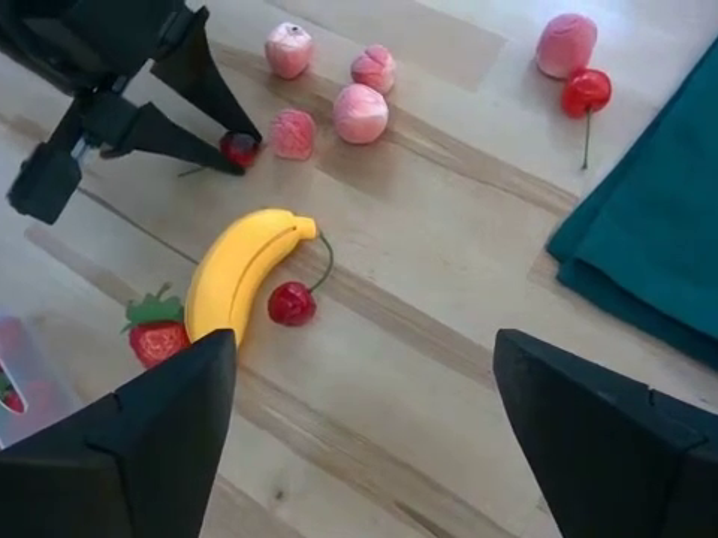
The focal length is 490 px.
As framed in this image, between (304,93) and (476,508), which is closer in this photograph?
(476,508)

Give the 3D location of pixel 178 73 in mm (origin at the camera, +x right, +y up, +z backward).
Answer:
(-99, 107, -262)

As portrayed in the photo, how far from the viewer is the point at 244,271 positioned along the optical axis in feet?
0.834

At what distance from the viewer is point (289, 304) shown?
0.845 ft

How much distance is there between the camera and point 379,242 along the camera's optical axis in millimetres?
281

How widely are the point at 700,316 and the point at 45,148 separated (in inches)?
12.61

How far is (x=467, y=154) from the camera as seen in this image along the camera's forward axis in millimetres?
289

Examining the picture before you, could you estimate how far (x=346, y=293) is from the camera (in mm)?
275

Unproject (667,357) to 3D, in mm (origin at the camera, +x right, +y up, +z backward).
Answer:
(155, -45, -252)

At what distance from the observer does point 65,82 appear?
0.739 ft

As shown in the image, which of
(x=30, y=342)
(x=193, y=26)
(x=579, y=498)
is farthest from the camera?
(x=30, y=342)

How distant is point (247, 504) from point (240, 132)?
0.210m

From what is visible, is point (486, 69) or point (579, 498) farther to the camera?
point (486, 69)

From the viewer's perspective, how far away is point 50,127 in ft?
1.056

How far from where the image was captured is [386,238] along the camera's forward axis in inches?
11.06

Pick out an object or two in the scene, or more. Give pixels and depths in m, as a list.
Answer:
- banana [241,272]: 0.253 m

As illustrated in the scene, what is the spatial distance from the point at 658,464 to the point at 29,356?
0.306m

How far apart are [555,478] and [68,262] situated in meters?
0.304
